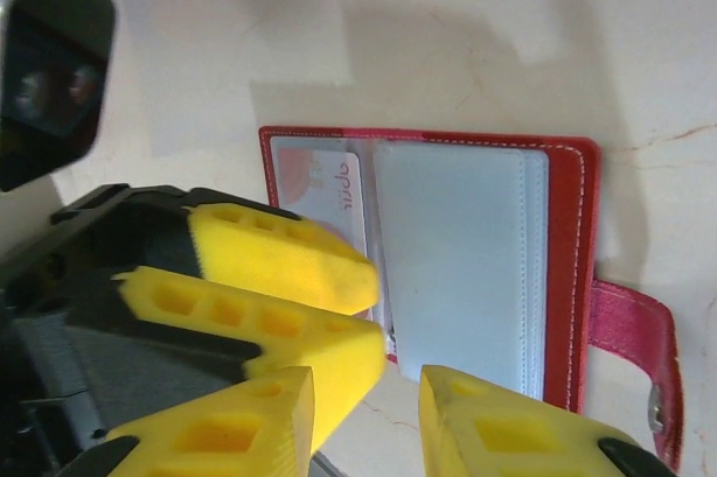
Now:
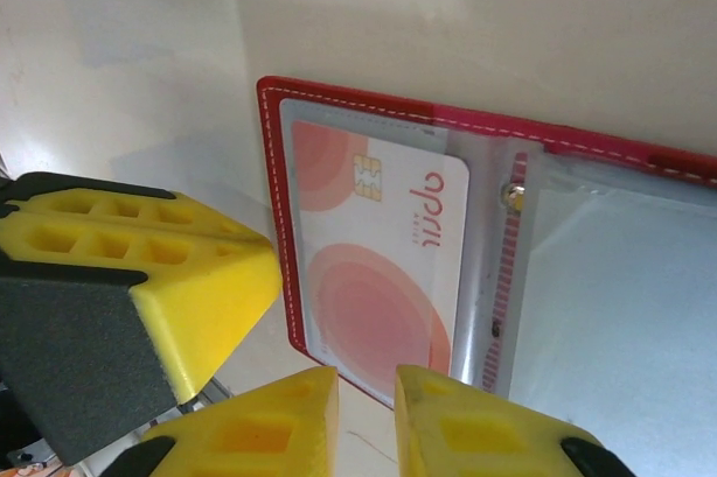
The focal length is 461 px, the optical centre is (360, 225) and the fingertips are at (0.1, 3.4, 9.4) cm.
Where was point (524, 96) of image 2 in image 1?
[378, 116]
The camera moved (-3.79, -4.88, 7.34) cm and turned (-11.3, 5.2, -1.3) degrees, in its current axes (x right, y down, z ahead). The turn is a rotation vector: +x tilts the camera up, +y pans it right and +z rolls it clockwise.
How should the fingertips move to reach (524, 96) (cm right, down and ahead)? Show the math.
In image 1: (378, 116)
Lens distortion: small
With the camera's turn undone = (378, 116) rotated by (11.3, -5.2, 1.3) degrees = (340, 14)
Disparity in x = 340 - 524 = -184 px
Pixels from centre = 340 - 360 = -20 px
Depth = (focal length × move right - pixels from centre × move ahead) / disparity = (461 × (-3.79) - (-20) × 7.34) / (-184) = (-1747.19 - (-146.8)) / (-184) = -1600.39 / (-184) = 8.7 cm
Right of the camera = (x - centre x) × depth / focal length = (524 - 360) × 8.7 / 461 = 3.1 cm
Down from the camera = (y - centre y) × depth / focal length = (96 - 225) × 8.7 / 461 = -2.4 cm
From the fingertips = (right, down, depth) - fingertips = (3.1, -2.4, 8.7) - (0.1, 3.4, 9.4) = (3.0, -5.8, -0.7) cm
Would the fingertips close on that exact spot? no
